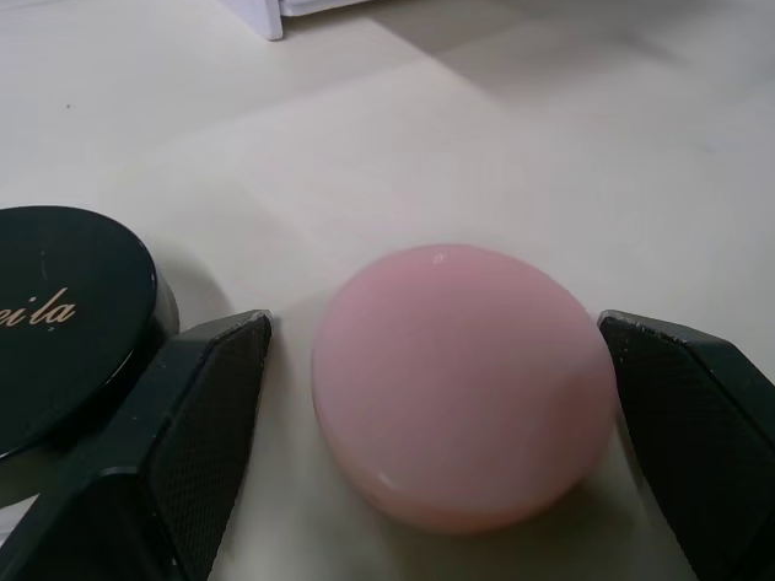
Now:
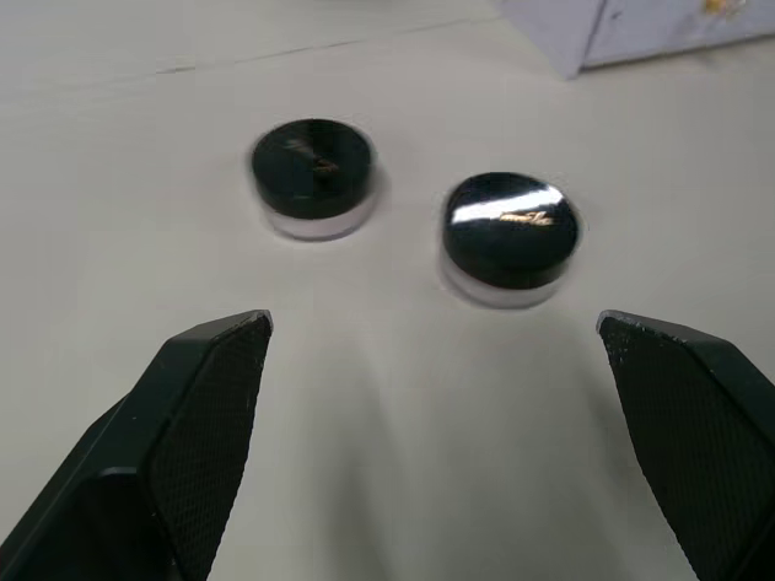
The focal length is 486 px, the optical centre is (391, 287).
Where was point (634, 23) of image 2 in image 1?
out of view
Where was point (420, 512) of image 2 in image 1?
out of view
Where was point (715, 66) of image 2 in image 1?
[473, 14]
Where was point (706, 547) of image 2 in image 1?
on the gripper
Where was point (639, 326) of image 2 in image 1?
on the gripper
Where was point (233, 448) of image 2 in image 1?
on the gripper
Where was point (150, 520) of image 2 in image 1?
on the gripper
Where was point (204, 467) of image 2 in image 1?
on the gripper
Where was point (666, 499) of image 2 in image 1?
on the gripper
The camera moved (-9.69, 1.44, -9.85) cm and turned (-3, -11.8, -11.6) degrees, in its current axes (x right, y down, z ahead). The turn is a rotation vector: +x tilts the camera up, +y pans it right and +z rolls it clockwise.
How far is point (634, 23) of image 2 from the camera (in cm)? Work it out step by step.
Match in image 1: out of view, so can't triangulate
Estimated depth ≈ 26.6 cm
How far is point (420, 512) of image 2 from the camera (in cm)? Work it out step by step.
Match in image 1: out of view, so can't triangulate
Estimated depth ≈ 14.1 cm
